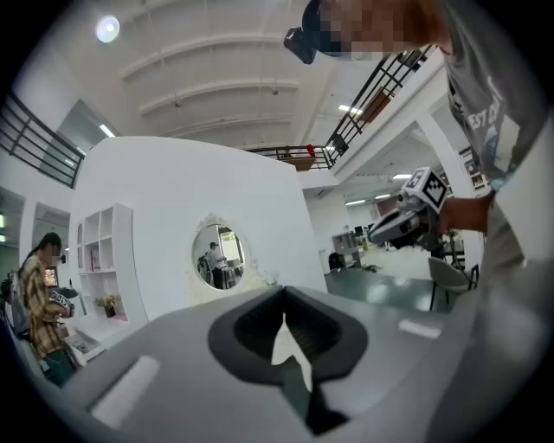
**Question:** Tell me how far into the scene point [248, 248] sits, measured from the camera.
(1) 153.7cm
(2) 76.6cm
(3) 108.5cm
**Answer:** 3

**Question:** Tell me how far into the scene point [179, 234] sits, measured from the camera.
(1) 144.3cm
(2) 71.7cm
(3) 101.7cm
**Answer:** 3

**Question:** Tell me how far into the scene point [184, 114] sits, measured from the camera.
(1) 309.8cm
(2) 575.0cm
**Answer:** 1

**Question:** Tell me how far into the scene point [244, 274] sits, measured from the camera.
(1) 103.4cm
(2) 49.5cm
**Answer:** 1

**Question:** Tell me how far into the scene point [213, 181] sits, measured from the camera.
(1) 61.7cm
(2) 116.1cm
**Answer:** 2

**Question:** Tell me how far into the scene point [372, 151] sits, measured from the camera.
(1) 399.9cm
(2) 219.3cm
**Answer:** 2

